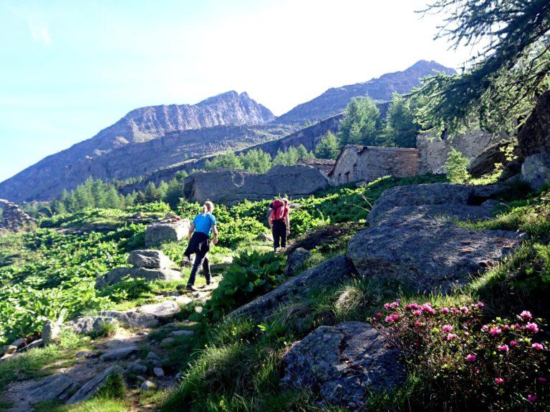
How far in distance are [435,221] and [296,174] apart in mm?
24307

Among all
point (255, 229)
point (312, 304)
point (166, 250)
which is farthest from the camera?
point (255, 229)

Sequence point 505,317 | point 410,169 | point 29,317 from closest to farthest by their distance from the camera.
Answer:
1. point 505,317
2. point 29,317
3. point 410,169

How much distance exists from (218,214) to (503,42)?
50.2 ft

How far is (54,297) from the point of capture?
21.9 ft

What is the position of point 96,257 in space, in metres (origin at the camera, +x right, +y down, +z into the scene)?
(-7.85, 2.25, 13.98)

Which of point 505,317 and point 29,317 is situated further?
point 29,317

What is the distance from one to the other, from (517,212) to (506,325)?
380cm

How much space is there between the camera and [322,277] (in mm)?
4906

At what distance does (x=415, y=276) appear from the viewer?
12.9ft

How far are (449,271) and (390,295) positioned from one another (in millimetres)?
707

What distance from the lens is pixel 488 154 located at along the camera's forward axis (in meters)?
13.5

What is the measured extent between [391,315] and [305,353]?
0.85 metres

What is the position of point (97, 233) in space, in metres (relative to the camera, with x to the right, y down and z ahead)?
(-10.27, 1.59, 18.36)

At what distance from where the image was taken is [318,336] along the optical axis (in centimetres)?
313

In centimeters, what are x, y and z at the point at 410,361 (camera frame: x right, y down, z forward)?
(95, 109, 232)

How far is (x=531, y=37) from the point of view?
8.44 meters

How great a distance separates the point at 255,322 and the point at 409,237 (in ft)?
8.14

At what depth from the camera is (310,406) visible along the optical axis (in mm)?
2401

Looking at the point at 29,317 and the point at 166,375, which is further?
the point at 29,317

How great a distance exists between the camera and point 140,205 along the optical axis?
27892 millimetres

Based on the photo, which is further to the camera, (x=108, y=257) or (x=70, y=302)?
(x=108, y=257)

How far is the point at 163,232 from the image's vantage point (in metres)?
15.1
